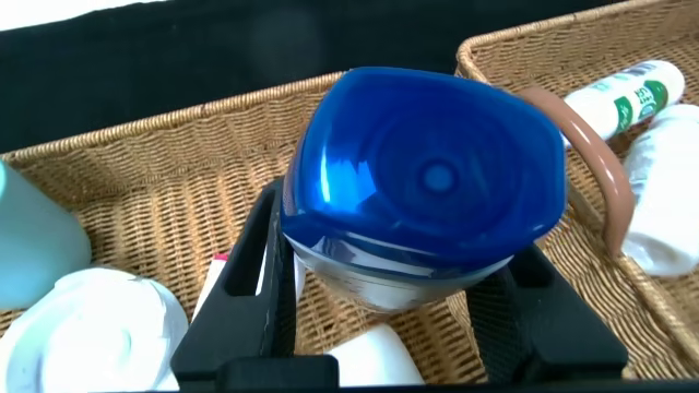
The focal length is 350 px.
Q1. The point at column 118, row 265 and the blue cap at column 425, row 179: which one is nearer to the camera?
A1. The blue cap at column 425, row 179

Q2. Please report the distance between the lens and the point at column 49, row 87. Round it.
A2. 38 centimeters

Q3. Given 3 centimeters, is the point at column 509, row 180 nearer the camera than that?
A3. No

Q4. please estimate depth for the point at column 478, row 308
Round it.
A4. 9 centimeters

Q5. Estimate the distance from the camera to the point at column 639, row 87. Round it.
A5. 30 centimeters

